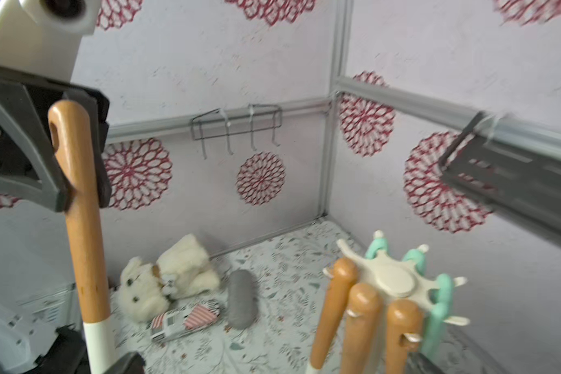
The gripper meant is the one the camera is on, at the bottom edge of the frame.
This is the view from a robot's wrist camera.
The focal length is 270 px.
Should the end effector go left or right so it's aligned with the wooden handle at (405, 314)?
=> right
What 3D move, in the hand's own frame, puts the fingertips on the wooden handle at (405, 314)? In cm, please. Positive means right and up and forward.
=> [8.2, -4.2, 6.6]
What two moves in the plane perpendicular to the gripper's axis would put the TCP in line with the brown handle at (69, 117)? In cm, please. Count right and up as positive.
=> [-11.1, 6.5]
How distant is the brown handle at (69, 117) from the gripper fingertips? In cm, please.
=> 15.6
